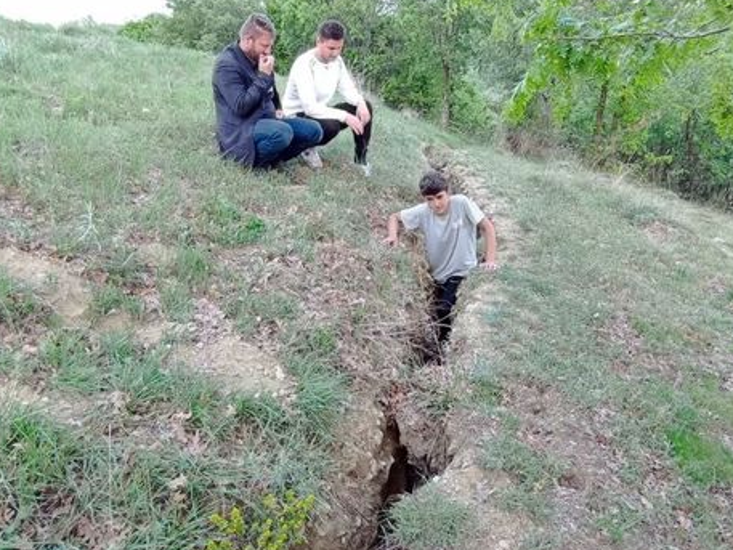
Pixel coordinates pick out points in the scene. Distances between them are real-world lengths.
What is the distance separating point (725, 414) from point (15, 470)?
413 centimetres

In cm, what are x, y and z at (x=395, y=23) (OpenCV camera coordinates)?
(78, -654, 1514)

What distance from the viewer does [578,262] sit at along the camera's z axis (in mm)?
5664

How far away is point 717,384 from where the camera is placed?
423 centimetres

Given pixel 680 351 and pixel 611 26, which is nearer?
pixel 611 26

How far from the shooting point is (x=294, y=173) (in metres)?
5.35

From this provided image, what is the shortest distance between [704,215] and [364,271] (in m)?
8.58

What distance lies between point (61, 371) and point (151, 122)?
3.46 meters

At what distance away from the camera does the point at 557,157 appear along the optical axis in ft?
44.4

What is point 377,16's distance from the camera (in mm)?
15311

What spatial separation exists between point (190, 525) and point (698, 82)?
1655 cm

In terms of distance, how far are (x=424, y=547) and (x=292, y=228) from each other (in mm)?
2439

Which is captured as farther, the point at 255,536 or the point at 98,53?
the point at 98,53

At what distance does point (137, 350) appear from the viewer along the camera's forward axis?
3.02m

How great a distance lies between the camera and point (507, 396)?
3.63 m

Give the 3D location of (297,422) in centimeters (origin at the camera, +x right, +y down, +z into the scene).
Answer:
(-34, 74, 293)

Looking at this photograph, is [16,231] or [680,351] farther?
[680,351]

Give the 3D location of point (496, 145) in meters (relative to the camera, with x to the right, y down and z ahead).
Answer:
(3.12, -3.11, 13.70)

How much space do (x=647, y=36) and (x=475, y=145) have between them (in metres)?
10.1

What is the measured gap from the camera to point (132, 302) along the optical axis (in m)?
3.30

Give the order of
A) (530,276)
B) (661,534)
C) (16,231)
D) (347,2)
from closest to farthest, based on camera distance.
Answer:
(661,534)
(16,231)
(530,276)
(347,2)

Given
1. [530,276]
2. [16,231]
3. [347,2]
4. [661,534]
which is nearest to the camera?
[661,534]

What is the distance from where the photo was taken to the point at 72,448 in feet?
7.98
